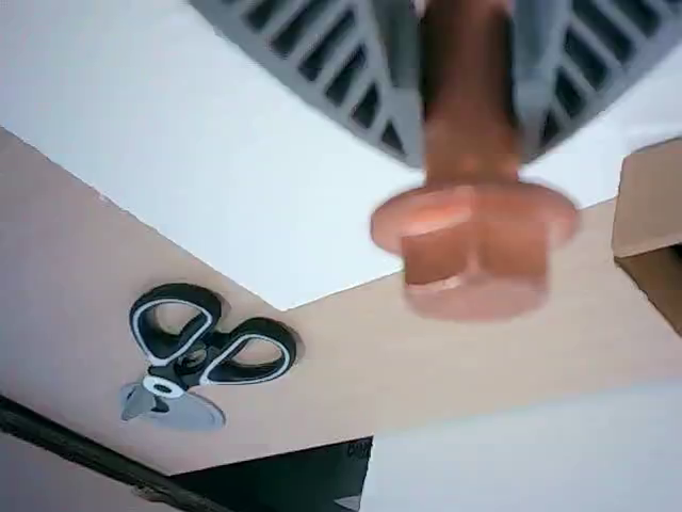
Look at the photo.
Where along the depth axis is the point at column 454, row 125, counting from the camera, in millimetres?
83 mm.

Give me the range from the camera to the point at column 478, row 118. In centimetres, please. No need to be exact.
8 cm.

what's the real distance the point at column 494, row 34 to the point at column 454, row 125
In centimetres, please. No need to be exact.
2 cm.

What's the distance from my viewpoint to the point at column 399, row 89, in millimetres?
74 mm.

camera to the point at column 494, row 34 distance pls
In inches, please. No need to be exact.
3 in.

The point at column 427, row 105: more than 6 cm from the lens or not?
Yep.

